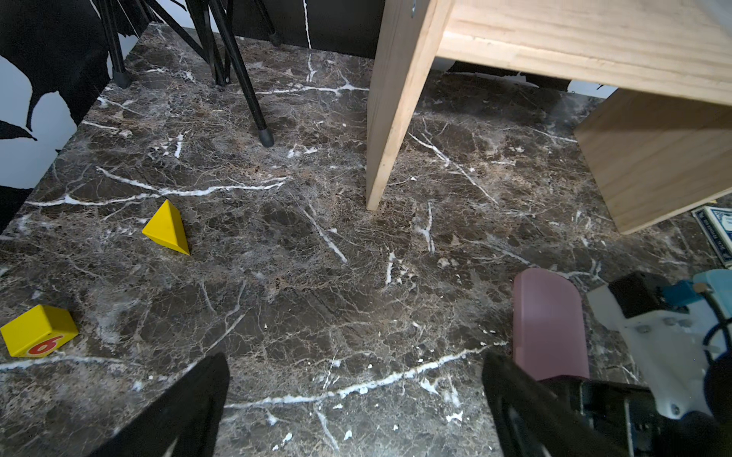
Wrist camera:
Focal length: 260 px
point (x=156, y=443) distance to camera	6.4 centimetres
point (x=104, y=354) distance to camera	23.7 centimetres
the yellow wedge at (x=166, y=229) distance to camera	26.5 centimetres
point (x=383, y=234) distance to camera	32.9 centimetres
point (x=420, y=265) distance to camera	31.7 centimetres
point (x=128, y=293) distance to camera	26.2 centimetres
